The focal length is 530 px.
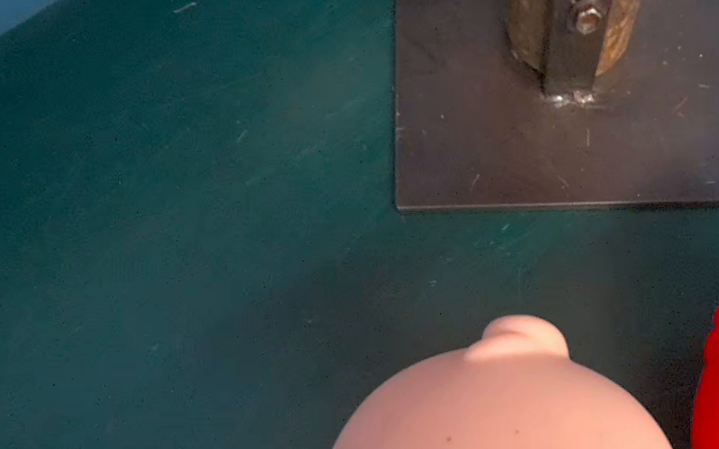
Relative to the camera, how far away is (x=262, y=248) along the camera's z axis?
8.95 inches

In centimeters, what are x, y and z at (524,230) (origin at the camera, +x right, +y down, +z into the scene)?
(6.4, 0.2, 20.1)

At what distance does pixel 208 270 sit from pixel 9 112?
0.106 meters

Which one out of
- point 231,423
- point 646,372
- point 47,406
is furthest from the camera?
point 47,406

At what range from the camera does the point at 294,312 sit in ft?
0.710

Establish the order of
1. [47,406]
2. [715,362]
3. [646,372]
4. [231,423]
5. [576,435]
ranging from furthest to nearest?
[47,406]
[231,423]
[646,372]
[715,362]
[576,435]

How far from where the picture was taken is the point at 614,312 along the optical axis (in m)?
0.183

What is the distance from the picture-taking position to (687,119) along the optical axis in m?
0.195

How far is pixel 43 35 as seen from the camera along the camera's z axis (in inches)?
10.98

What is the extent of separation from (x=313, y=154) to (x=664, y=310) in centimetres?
15.1

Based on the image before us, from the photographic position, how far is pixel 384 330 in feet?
0.673

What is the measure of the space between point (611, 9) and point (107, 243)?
0.676 ft

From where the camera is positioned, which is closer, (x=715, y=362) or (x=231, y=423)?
(x=715, y=362)

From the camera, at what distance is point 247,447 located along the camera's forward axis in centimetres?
20.7

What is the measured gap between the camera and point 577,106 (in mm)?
208

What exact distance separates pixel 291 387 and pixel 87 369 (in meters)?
0.078

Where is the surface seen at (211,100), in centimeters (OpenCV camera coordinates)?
(-5.5, -4.5, 25.1)

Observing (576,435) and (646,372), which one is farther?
(646,372)

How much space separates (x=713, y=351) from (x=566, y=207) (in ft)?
0.262

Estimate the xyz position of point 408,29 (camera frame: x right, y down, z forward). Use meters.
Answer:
(0.023, -0.074, 0.237)

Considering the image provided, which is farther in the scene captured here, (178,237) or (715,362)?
(178,237)

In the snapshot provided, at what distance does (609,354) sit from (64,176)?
0.226m

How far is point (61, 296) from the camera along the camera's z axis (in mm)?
242
